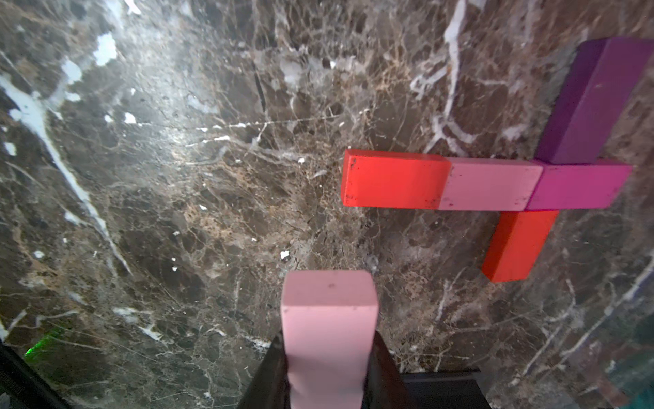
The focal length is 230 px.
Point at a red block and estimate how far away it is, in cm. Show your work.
Pixel: (387, 179)
Endpoints: (342, 177), (445, 183)
Size in the image = √((445 − 342)² + (183 − 177)²) = 103 px
True size ≈ 6.3 cm
Depth = focal length × true size ÷ size in the image = 230 × 6.3 ÷ 103 = 14.1 cm
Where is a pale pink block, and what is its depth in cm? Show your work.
Pixel: (330, 305)
Endpoints: (284, 339), (372, 339)
Size in the image = 372 − 284 = 88 px
True size ≈ 2.8 cm
Depth = focal length × true size ÷ size in the image = 230 × 2.8 ÷ 88 = 7.3 cm
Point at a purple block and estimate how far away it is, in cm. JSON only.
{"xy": [573, 186], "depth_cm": 14.8}
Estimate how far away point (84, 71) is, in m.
0.111
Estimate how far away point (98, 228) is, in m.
0.147
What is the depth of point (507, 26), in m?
0.119
